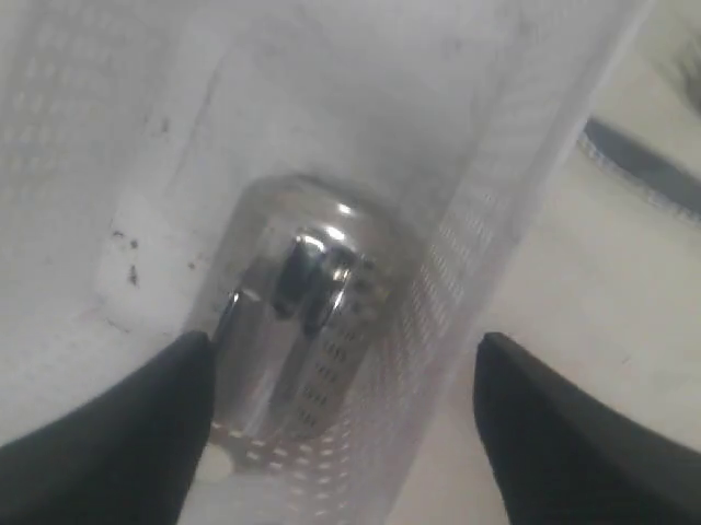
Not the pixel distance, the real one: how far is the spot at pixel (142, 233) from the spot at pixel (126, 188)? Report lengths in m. 0.022
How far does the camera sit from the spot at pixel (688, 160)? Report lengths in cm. 22.9
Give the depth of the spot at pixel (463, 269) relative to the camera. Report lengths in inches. 9.7
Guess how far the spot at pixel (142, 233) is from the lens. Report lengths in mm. 260
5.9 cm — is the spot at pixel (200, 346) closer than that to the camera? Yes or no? no
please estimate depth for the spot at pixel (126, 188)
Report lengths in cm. 25.8
